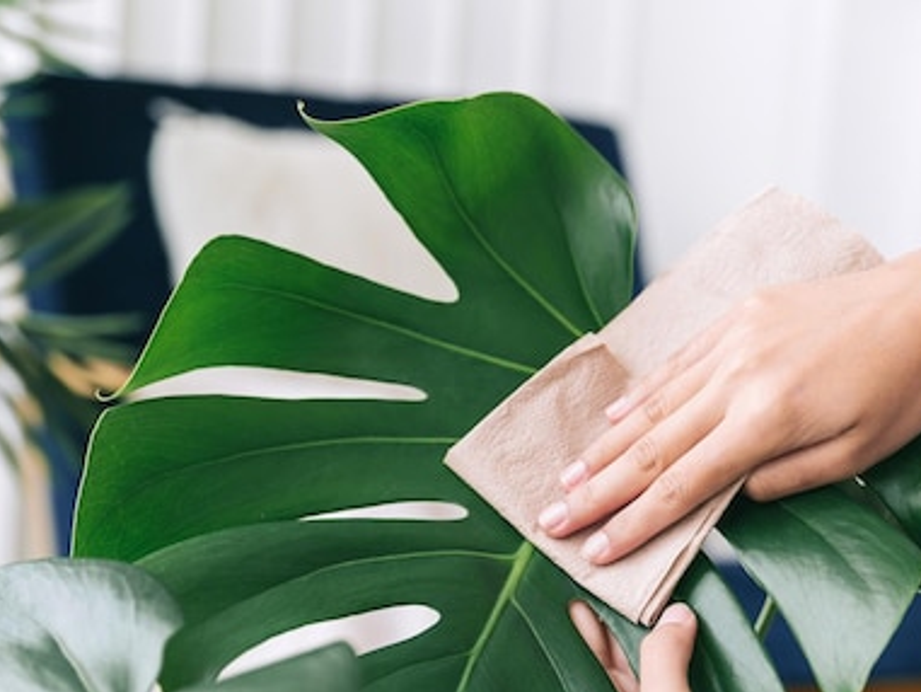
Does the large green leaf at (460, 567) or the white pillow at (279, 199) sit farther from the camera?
white pillow
